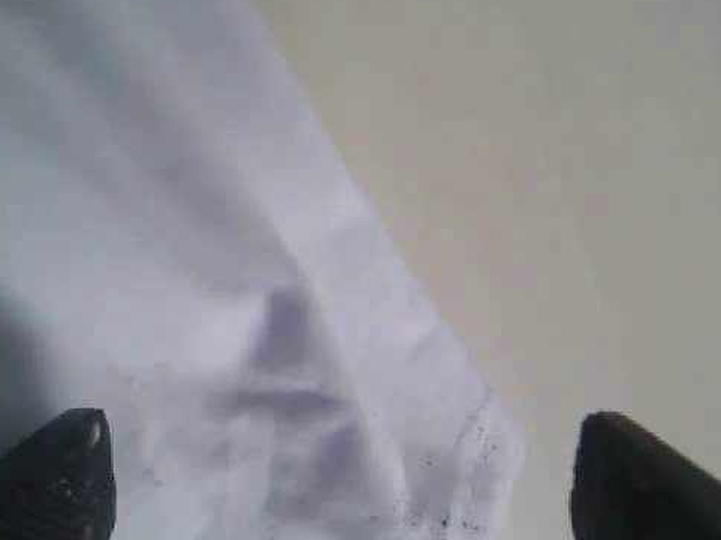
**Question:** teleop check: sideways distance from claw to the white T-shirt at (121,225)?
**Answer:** Left: 3.9cm.

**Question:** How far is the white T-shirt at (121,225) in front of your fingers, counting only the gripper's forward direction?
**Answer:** Approximately 2.8cm.

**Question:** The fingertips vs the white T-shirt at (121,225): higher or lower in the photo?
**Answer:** Lower.

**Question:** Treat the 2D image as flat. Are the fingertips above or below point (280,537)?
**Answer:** Above.

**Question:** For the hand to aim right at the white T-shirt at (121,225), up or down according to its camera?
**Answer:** Up.

